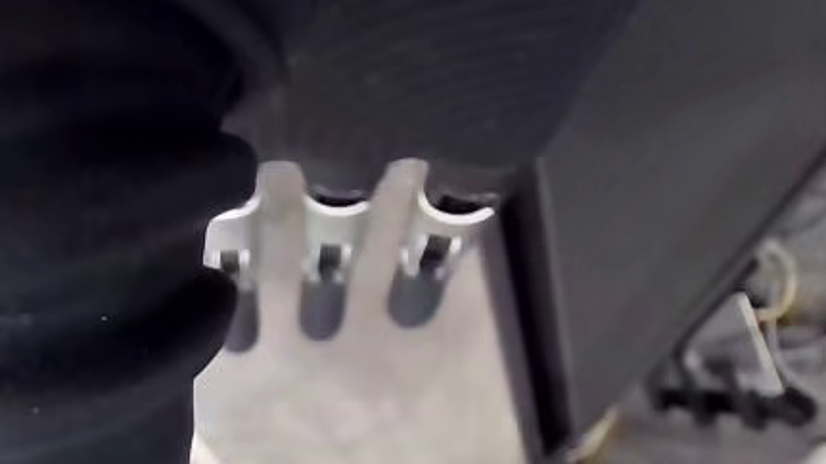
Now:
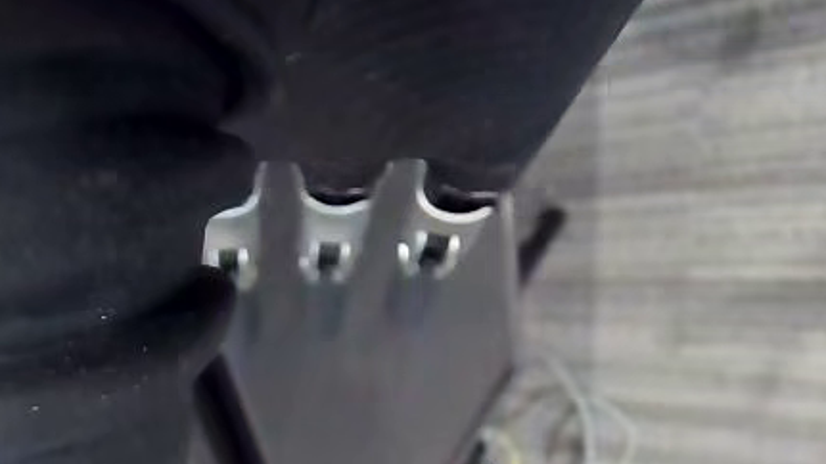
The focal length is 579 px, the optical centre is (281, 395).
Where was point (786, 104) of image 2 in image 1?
out of view
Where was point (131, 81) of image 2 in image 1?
on the gripper
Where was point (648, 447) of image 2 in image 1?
out of view
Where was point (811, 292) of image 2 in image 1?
out of view
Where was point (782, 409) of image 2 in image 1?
out of view
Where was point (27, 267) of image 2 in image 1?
on the gripper
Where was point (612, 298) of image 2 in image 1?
out of view
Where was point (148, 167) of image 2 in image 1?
on the gripper
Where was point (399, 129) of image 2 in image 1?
on the gripper
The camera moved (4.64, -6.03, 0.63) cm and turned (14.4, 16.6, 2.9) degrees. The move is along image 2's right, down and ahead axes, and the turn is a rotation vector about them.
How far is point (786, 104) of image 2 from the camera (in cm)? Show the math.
In image 1: out of view, so can't triangulate
Depth ≈ 47.7 cm
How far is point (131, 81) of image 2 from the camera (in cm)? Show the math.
In image 1: it moves with the camera, so can't triangulate
Depth ≈ 4.7 cm
